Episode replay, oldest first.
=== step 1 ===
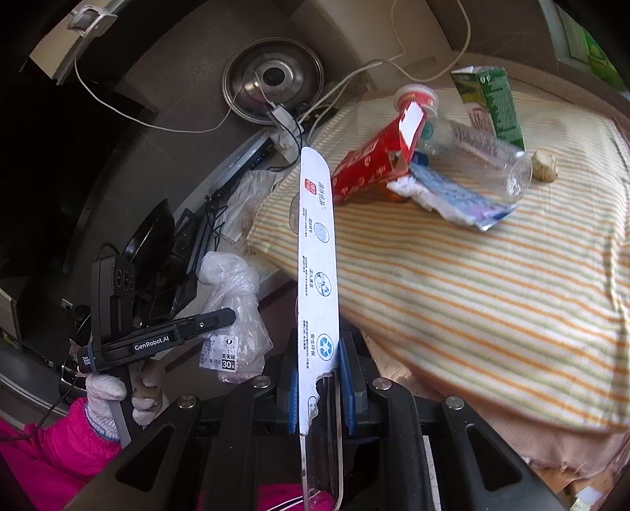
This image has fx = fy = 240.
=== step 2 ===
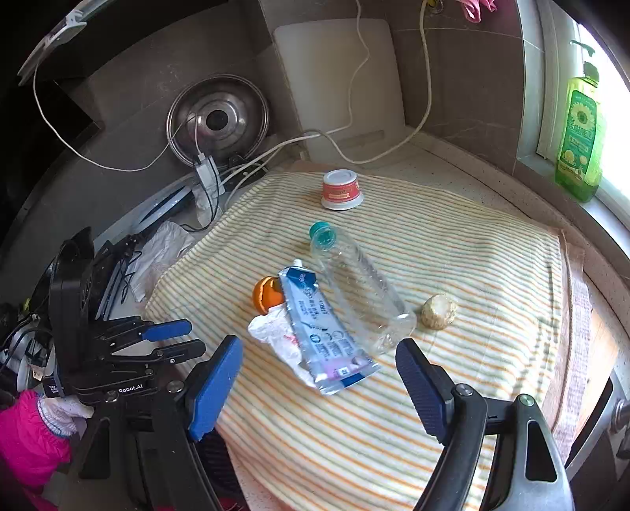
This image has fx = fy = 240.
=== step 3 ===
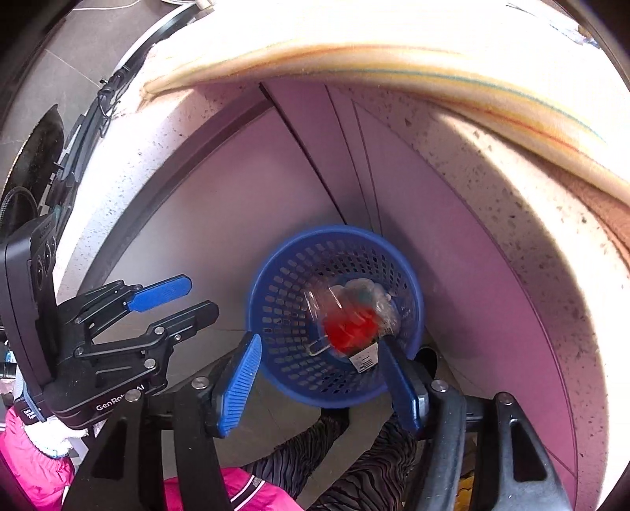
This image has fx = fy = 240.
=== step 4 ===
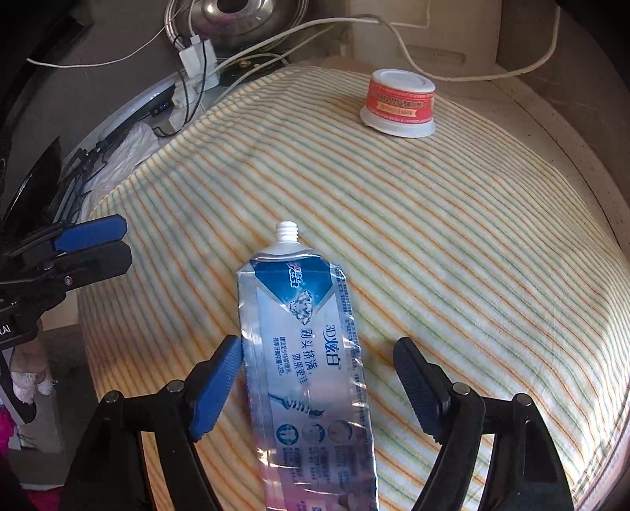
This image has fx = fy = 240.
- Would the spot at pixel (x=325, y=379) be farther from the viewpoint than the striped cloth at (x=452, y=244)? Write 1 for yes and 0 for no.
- 0
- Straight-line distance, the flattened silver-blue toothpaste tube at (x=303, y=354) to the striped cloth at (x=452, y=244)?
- I'd say 4.2 inches.
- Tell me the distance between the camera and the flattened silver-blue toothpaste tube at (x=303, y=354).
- Somewhere near 4.0 inches.
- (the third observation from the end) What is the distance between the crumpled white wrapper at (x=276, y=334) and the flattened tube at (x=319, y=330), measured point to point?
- Approximately 1.8 inches.
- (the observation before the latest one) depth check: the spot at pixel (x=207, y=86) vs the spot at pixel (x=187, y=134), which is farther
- It's the spot at pixel (x=187, y=134).
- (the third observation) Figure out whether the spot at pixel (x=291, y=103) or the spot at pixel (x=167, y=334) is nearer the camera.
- The spot at pixel (x=167, y=334) is nearer.
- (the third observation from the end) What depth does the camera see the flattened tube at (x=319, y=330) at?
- 9.3 inches from the camera.
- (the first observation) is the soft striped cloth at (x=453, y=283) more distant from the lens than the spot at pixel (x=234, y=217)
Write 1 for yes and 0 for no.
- 0
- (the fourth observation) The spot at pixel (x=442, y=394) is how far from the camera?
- Its depth is about 2.6 inches.
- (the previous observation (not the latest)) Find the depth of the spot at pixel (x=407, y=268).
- 10.1 inches, roughly.
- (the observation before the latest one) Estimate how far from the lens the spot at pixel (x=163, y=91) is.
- About 5.0 inches.
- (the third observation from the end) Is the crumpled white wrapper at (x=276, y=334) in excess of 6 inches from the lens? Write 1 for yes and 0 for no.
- 1
